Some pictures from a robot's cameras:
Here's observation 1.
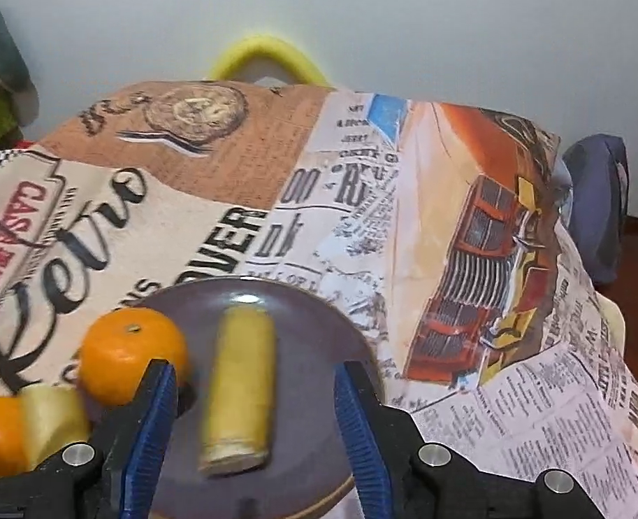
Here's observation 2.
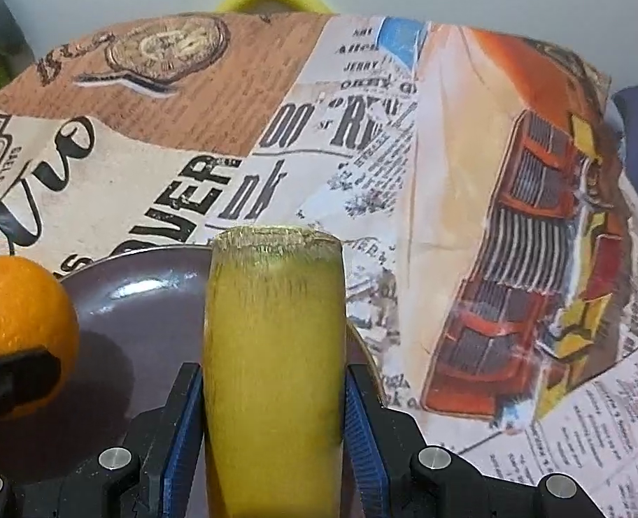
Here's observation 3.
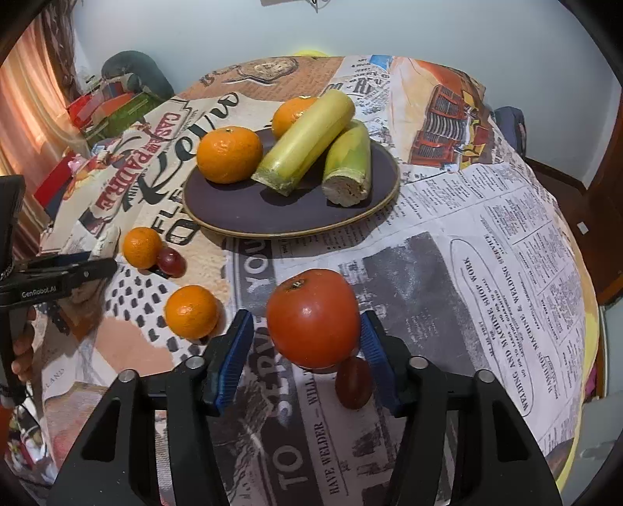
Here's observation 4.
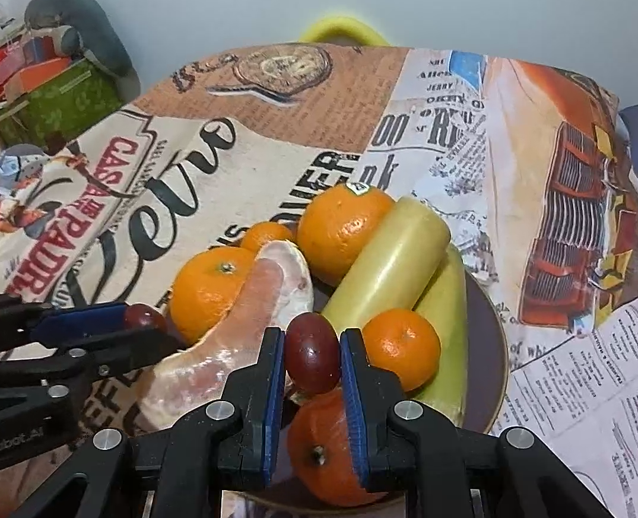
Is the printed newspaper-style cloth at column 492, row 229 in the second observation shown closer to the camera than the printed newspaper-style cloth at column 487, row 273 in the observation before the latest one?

no

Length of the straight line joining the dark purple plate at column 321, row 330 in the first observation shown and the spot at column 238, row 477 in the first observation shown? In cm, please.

around 11.6 centimetres

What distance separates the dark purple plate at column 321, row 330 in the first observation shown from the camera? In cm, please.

around 29.5 centimetres

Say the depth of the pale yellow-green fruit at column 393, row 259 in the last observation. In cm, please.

around 16.8 centimetres

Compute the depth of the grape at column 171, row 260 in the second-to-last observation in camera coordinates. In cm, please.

around 16.2 centimetres

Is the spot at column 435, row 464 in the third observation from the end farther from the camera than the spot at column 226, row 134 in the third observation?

no

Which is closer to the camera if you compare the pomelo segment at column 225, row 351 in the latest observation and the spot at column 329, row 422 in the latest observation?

the spot at column 329, row 422 in the latest observation

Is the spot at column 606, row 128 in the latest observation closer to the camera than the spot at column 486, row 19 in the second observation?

yes

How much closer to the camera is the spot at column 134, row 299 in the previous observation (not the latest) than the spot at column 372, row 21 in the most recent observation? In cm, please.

83.8 centimetres

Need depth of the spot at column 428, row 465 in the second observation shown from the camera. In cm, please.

around 7.4 centimetres

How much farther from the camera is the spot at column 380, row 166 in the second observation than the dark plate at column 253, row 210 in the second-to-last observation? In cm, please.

9.3 centimetres

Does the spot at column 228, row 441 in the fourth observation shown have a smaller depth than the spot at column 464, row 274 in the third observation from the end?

yes

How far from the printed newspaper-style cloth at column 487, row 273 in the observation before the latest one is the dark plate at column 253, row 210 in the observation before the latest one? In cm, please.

around 18.3 centimetres

